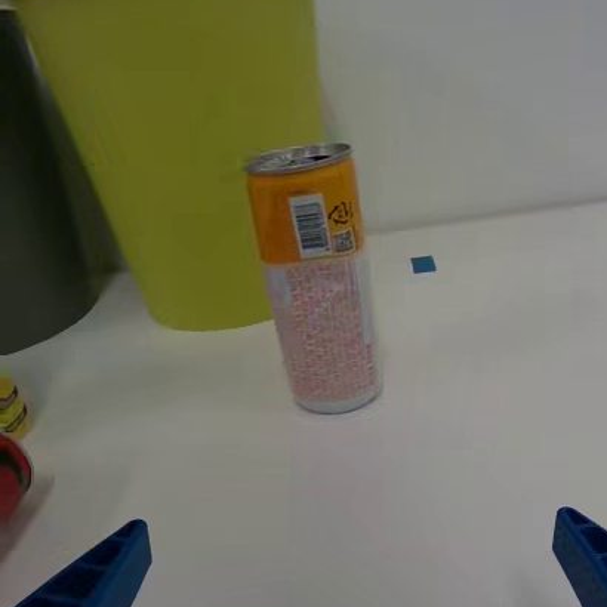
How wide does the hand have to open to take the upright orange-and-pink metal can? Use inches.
Roughly 2.0 inches

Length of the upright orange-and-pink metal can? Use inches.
Roughly 5.5 inches

